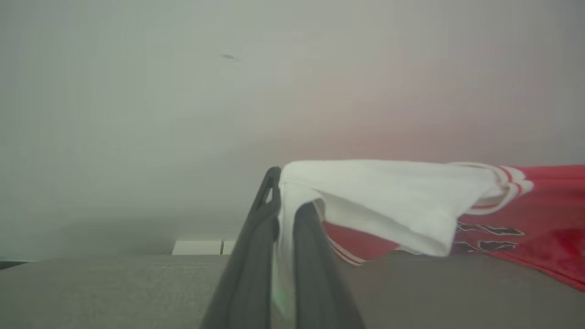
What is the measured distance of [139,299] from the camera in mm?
192

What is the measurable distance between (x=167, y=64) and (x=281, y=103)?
4.92 inches

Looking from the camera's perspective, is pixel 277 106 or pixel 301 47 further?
pixel 277 106

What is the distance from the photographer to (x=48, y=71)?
9.60 inches

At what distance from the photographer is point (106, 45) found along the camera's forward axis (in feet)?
0.73

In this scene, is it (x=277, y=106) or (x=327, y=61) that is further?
(x=277, y=106)

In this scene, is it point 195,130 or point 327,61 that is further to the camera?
point 195,130

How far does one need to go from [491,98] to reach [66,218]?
0.67 m

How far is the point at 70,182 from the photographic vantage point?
33.8 cm

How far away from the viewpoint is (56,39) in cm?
22.1

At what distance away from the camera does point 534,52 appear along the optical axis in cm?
26.0

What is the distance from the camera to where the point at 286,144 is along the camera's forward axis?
0.932 feet

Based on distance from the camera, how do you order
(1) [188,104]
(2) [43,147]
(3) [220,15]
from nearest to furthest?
1. (3) [220,15]
2. (1) [188,104]
3. (2) [43,147]

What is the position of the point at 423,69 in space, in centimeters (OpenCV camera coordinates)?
(14.8, -9.7, 24.5)

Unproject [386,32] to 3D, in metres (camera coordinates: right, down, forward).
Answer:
(0.099, -0.129, 0.227)

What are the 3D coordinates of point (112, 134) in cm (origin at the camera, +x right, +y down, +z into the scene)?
(-23.9, -3.1, 29.5)

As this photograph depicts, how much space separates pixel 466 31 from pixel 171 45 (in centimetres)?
31.8

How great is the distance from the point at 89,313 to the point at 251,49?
10.82 inches

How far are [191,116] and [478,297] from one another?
39.1cm

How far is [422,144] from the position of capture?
0.27 m

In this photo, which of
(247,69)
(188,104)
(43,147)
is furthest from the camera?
(43,147)

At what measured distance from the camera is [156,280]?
0.681 feet

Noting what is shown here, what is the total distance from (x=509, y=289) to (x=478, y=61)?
0.901ft
